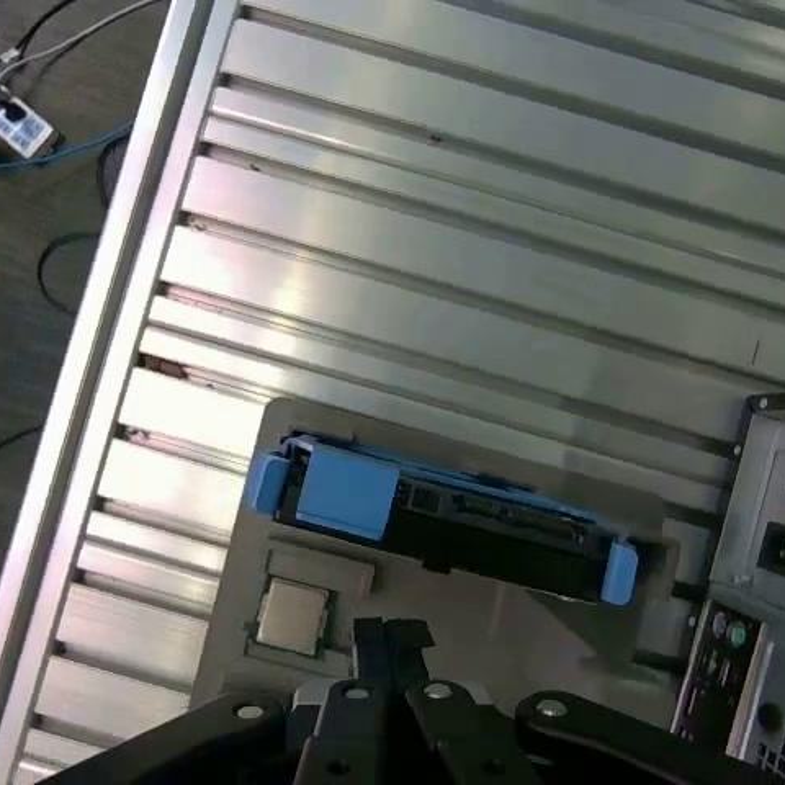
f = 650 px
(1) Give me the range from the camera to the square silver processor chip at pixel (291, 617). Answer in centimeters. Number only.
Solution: 32.7
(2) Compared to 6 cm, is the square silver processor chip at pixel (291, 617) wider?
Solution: no
